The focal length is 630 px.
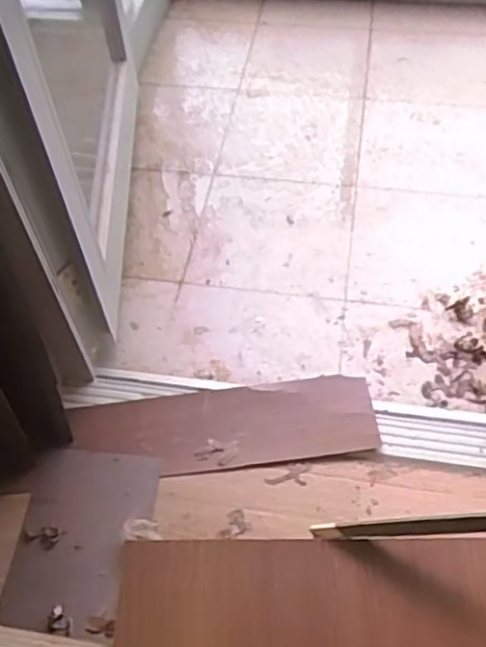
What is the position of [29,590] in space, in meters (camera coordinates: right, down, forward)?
(-0.265, 0.332, 0.794)

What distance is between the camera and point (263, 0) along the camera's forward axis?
5.363ft

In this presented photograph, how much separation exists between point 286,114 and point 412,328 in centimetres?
62.0

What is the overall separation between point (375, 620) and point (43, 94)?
62.0cm

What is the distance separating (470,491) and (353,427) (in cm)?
17.5

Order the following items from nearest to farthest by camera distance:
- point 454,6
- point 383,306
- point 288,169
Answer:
point 383,306
point 288,169
point 454,6

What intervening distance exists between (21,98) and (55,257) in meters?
0.239

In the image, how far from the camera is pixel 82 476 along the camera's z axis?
0.879 m

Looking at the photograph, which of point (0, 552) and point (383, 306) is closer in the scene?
point (0, 552)

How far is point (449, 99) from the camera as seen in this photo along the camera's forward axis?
1.401 metres

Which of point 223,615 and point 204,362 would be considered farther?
point 204,362

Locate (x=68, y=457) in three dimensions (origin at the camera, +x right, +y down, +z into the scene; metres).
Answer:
(-0.245, 0.189, 0.894)

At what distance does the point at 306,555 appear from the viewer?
0.415 m

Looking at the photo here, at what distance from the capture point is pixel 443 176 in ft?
4.192

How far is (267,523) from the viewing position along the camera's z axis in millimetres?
841

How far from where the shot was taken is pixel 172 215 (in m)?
1.234

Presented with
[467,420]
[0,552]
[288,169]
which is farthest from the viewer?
[288,169]

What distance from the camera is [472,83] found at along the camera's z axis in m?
1.436

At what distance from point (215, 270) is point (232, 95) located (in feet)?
1.691

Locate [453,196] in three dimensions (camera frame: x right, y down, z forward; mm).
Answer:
(418, -252, 1244)

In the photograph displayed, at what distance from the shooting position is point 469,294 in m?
1.102

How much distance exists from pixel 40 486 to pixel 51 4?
1111 millimetres

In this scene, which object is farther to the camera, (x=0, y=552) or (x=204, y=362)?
(x=204, y=362)
